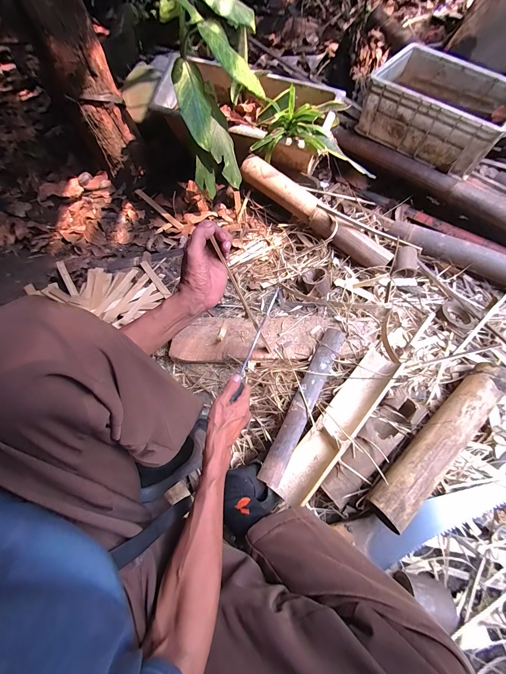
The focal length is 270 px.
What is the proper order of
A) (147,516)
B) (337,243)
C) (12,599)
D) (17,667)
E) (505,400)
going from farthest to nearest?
(337,243) > (505,400) > (147,516) > (12,599) > (17,667)

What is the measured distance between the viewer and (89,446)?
0.251m

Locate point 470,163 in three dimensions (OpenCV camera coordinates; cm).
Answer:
(64.3, -51.2, 79.4)

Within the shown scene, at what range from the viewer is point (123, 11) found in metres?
1.201

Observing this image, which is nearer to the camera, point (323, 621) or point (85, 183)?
point (323, 621)

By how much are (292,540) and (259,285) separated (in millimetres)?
637

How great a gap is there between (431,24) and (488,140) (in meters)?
0.801

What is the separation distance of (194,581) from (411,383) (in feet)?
2.017

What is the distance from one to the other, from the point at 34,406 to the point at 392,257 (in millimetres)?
876

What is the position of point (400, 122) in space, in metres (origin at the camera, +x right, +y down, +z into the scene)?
(0.450, -0.657, 0.822)

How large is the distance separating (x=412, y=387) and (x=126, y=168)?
4.367 ft

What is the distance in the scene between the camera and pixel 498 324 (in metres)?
0.712

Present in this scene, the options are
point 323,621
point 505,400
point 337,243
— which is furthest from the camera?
point 337,243

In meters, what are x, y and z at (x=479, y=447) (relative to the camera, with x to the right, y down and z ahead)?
(0.507, 0.247, 0.602)

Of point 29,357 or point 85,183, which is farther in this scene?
point 85,183

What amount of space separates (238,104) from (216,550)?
4.078 ft

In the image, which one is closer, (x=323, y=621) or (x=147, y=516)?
(x=323, y=621)

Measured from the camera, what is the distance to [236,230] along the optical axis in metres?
0.978

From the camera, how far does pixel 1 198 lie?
49.06 inches

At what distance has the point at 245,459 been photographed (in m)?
0.648

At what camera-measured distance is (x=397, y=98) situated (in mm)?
785

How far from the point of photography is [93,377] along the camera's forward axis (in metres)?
0.207

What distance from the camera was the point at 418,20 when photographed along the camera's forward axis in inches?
42.89
